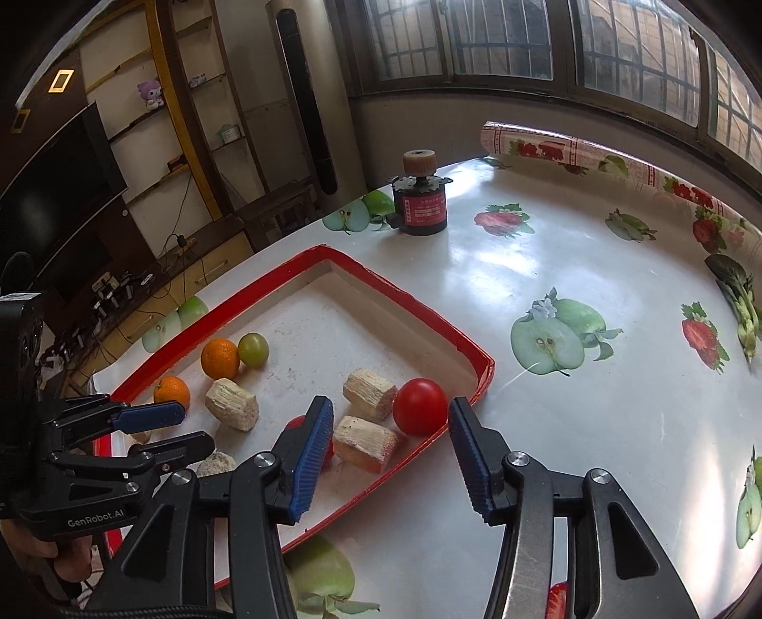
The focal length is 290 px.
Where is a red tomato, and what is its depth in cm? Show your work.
Pixel: (419, 409)
Opposite edges: (417, 435), (422, 378)
Size in pixels = √((422 - 417)² + (435 - 378)²) = 57 px
Actual size ≈ 3.1 cm
Distance = focal length · actual size / size in pixels = 290 · 3.1 / 57 = 15.8 cm
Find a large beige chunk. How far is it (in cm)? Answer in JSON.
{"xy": [226, 400], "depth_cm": 17.2}
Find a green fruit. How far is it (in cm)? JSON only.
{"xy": [543, 344], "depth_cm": 19.4}
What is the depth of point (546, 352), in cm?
19.0
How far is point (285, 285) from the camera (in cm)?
27.0
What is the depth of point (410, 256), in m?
0.29
